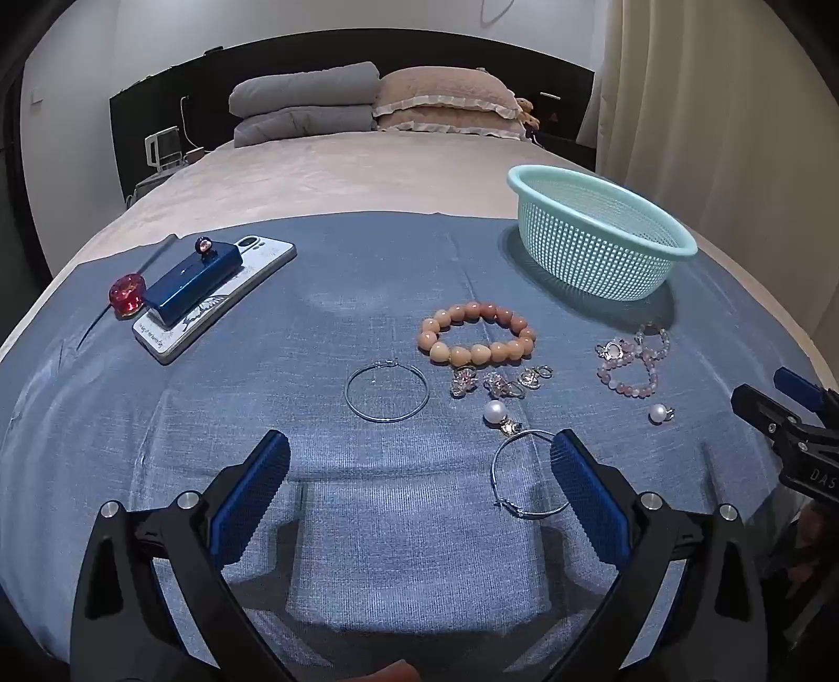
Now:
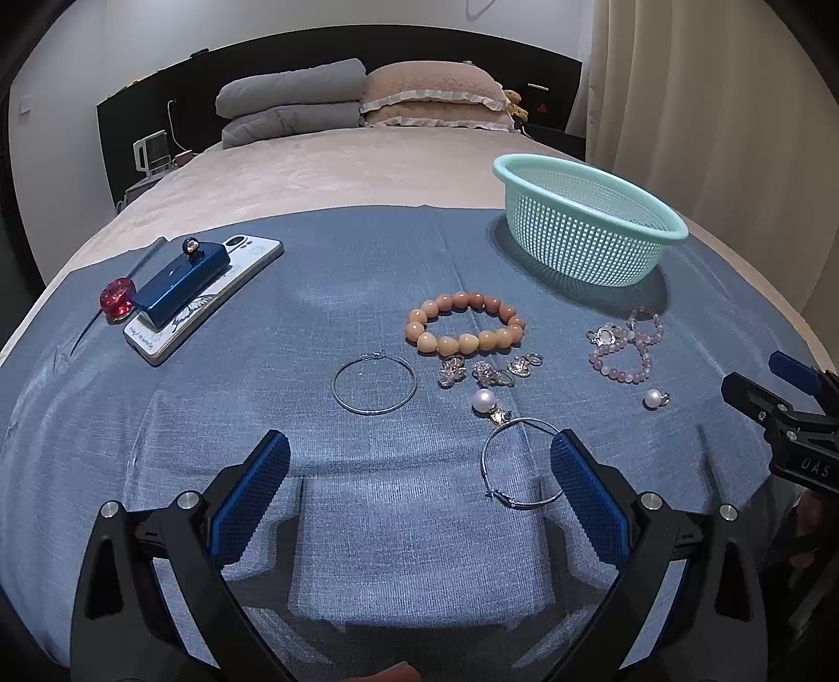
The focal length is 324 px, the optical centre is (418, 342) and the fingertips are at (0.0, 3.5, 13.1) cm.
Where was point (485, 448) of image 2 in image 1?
[495, 459]
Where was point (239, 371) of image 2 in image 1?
[250, 374]
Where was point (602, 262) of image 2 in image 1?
[613, 276]
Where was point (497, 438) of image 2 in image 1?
[507, 449]
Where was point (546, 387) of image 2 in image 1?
[555, 399]
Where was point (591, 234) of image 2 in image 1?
[602, 249]
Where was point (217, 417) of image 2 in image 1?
[228, 419]
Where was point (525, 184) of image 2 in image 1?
[538, 196]
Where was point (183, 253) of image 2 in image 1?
[196, 252]
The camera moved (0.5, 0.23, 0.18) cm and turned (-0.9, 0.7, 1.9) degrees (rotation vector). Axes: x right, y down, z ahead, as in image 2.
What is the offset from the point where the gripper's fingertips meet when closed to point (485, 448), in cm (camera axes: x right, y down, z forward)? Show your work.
In image 1: (495, 459)
Lens distortion: small
Corrected for the turn = (495, 459) rotated by (0.9, -0.7, -1.9) degrees = (494, 450)
Parallax in x = 494 − 485 = 9 px, too small to triangulate
Depth ≈ 14.3 cm
Right of the camera ≈ 3.1 cm
Down from the camera ≈ 4.9 cm
From the fingertips = (right, down, depth) − fingertips = (3.1, 4.9, 14.3) − (0.0, 3.5, 13.1) = (3.1, 1.4, 1.2) cm
Between the fingers? maybe
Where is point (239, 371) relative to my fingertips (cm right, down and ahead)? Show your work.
In image 1: (250, 374)
Lens distortion: too large to triangulate
Depth ≈ 17.2 cm
Right of the camera ≈ -10.7 cm
Down from the camera ≈ 1.7 cm
From the fingertips = (right, down, depth) − fingertips = (-10.7, 1.7, 17.2) − (0.0, 3.5, 13.1) = (-10.7, -1.8, 4.1) cm
Between the fingers? no
